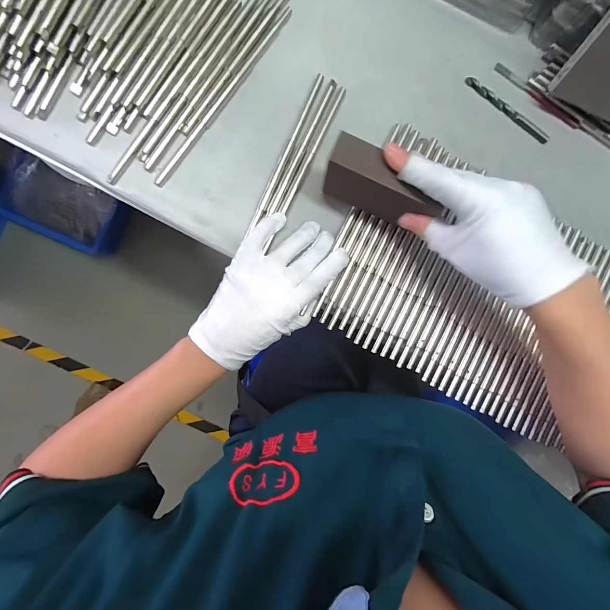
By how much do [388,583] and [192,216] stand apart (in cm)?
30.3

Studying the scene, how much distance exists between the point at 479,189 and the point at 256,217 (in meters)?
0.188

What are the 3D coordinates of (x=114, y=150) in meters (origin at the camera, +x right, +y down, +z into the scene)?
(-0.179, -0.145, 0.290)

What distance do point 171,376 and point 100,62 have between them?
0.286m

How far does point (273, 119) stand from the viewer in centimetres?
30.2

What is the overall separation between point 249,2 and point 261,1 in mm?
12

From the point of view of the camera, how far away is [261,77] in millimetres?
298

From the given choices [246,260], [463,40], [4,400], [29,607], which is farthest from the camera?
[4,400]

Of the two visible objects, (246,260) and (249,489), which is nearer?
(249,489)

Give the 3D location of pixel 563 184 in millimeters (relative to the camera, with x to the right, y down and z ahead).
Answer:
(273, -127, 325)

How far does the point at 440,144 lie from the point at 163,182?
27.7cm

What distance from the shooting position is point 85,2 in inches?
10.34

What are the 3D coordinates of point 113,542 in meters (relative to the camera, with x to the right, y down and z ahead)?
(-0.119, 0.146, 0.190)

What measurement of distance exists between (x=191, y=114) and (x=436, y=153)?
24.3 centimetres

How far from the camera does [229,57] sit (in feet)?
0.962

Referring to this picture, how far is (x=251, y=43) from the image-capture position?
11.66 inches

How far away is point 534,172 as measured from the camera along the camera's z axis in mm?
323

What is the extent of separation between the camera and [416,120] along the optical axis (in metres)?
0.310

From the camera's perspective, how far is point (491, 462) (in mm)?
215

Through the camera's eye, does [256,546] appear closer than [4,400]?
Yes

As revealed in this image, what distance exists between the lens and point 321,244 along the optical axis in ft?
0.981

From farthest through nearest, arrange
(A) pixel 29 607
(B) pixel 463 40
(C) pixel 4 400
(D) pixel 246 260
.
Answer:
(C) pixel 4 400
(B) pixel 463 40
(D) pixel 246 260
(A) pixel 29 607

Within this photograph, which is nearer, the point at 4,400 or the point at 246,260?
the point at 246,260
